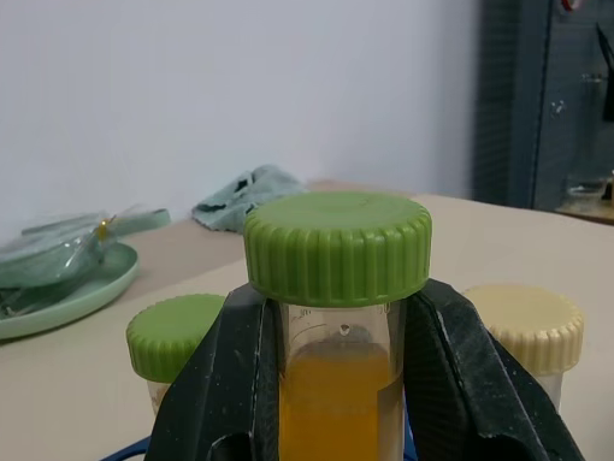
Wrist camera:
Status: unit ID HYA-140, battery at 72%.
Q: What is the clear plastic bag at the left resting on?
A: It is resting on a pale green plate.
Q: From the camera's point of view, is point <11, 281> or the point at pixel <340, 415> farther away? Return JSON.
A: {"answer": "point <11, 281>"}
Q: Tell me how far into the scene point <95, 284> sits, measured from the camera. (in cm) Return JSON.
A: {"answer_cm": 43.0}
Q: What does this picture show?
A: A black gripper holds a clear container with a green lid and orange contents above a pale table, with other lidded containers, a plate and a cloth behind it.
Q: Which one is closer up, point <366, 435> or point <479, 389>? Return JSON.
A: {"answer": "point <479, 389>"}
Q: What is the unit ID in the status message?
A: HYA-140
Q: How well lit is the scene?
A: Somewhat dim, with soft, even light.
